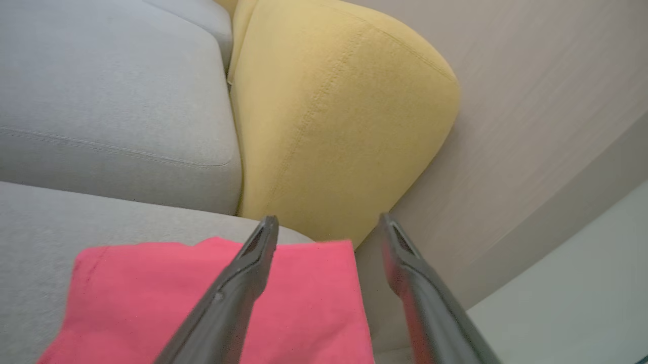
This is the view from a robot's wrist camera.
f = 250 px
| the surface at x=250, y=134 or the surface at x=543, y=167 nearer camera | The surface at x=543, y=167. |
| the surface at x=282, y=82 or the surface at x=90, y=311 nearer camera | The surface at x=90, y=311. |
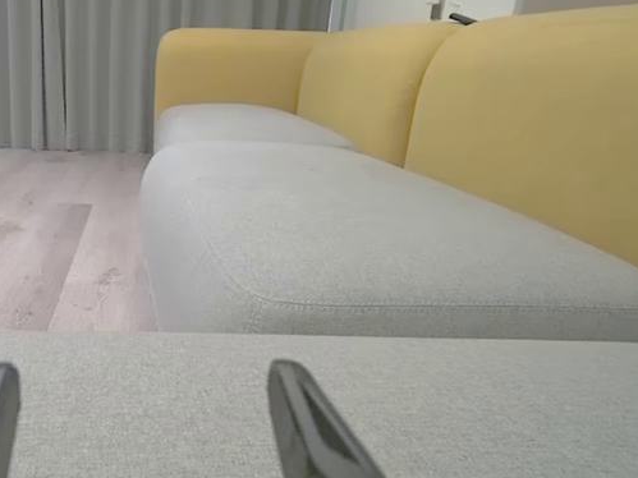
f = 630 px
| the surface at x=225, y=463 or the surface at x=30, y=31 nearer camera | The surface at x=225, y=463. |
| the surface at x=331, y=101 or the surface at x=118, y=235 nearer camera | The surface at x=118, y=235. |
